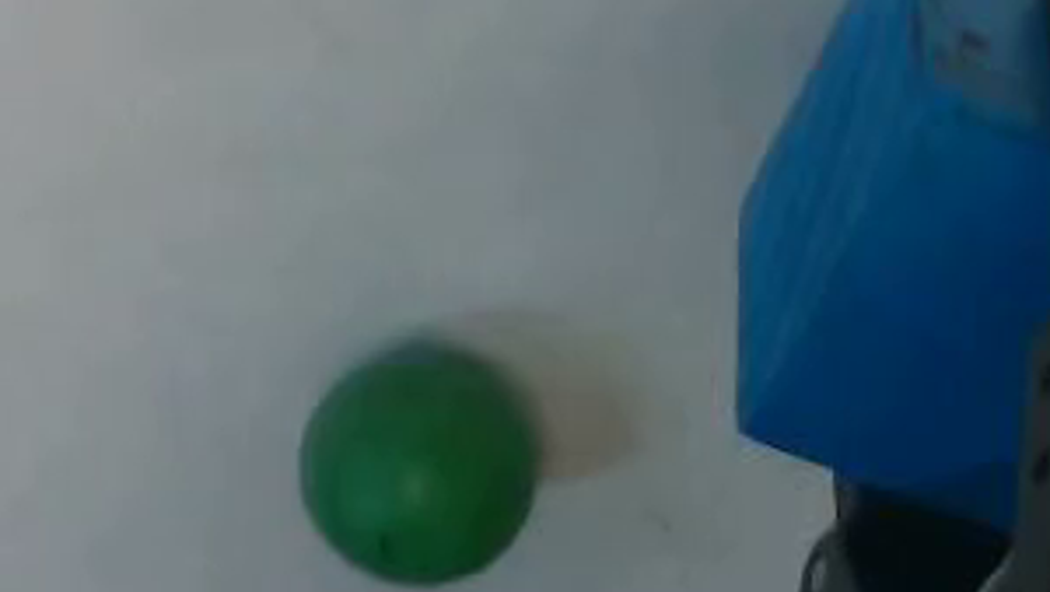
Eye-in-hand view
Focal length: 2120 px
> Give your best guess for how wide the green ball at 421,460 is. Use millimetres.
about 41 millimetres
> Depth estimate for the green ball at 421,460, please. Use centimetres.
about 37.2 centimetres
